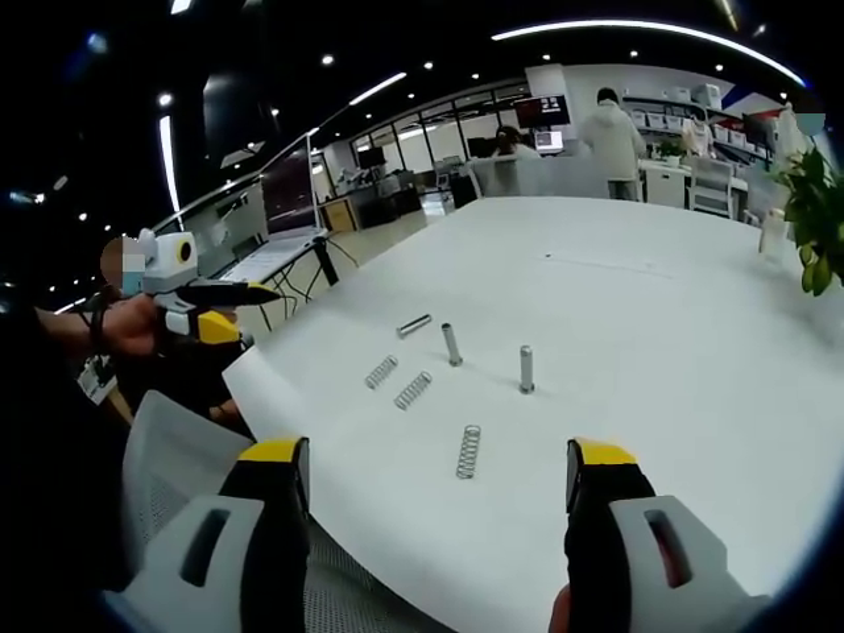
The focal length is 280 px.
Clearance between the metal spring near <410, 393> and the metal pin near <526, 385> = 11 centimeters
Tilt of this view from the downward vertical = 59°
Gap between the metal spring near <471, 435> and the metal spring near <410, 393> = 8 centimeters
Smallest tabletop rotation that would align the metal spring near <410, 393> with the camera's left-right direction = 46°
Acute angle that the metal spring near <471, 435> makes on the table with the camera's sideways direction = 76°
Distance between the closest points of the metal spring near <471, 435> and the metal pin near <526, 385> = 6 centimeters
